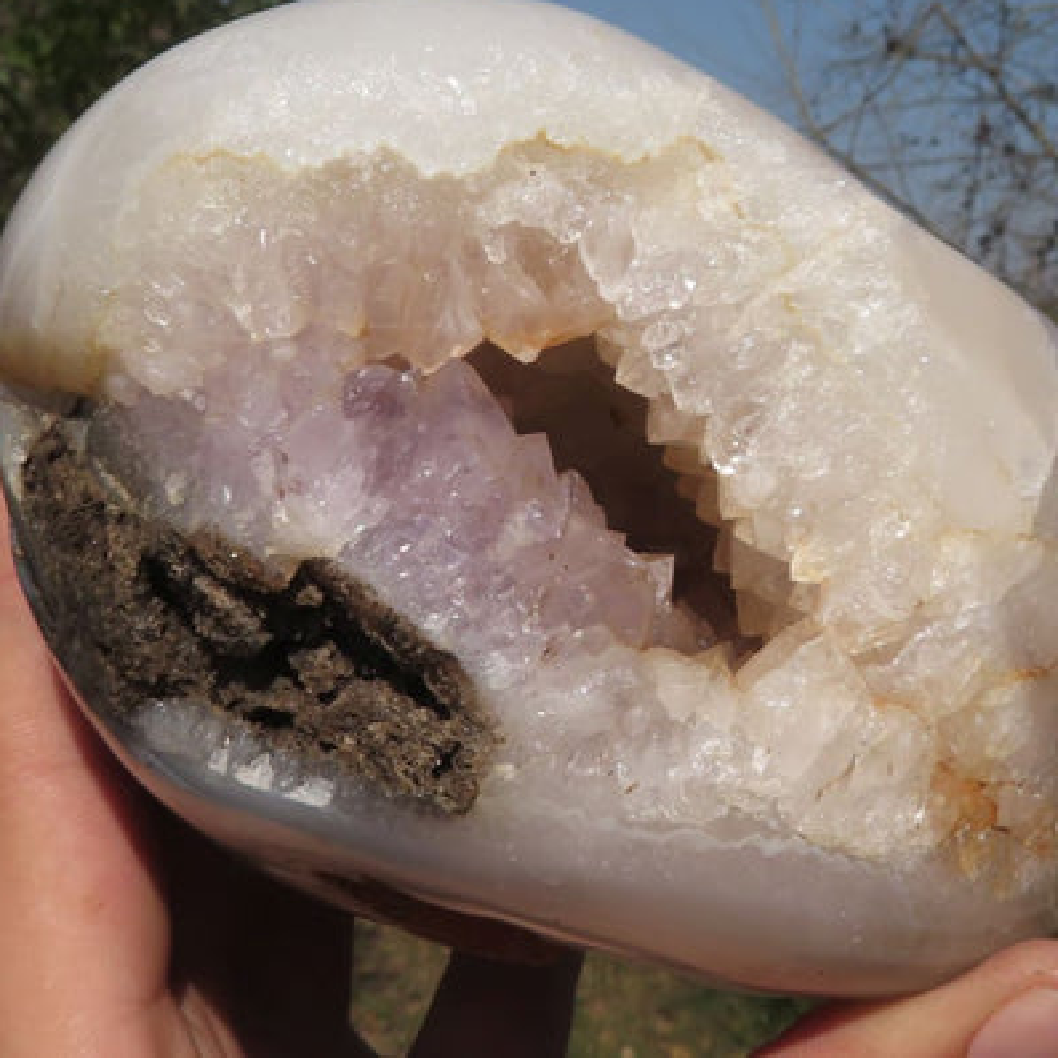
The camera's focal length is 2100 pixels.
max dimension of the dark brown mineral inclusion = 49 millimetres
